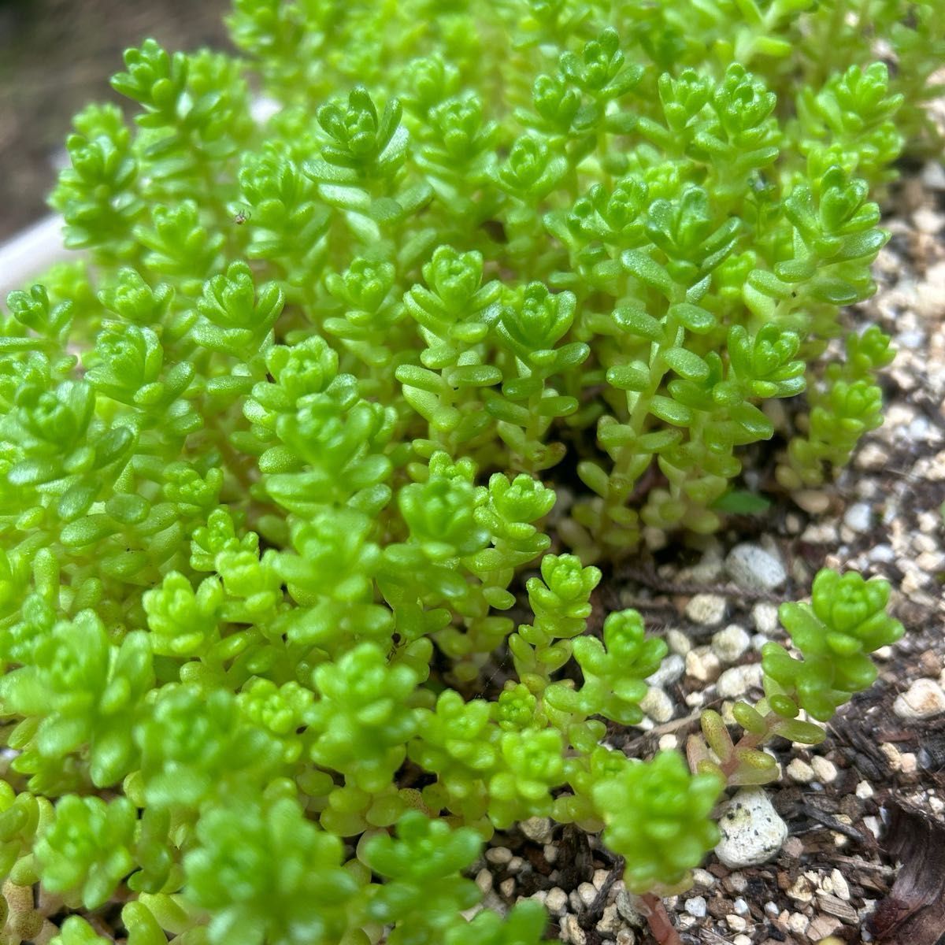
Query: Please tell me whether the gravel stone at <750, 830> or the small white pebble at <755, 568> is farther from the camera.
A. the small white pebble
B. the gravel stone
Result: A. the small white pebble
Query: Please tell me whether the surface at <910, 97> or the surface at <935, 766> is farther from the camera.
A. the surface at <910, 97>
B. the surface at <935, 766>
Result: A. the surface at <910, 97>
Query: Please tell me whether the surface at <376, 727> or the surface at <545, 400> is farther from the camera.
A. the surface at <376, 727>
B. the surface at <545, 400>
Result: B. the surface at <545, 400>
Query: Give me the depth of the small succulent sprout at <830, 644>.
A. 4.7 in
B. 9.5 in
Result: A. 4.7 in
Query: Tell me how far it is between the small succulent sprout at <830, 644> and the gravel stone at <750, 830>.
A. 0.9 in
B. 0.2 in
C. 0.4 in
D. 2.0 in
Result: A. 0.9 in
